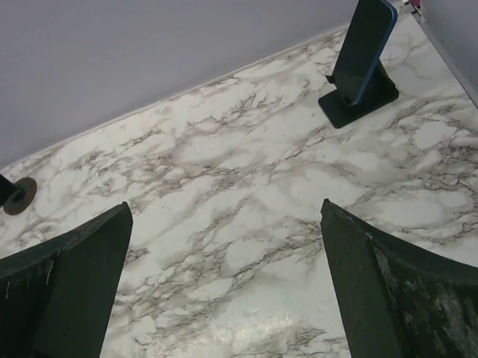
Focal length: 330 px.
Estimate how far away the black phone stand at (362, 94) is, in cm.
50.4
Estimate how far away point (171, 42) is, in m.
0.625
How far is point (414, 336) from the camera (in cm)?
7.2
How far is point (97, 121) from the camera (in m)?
0.771
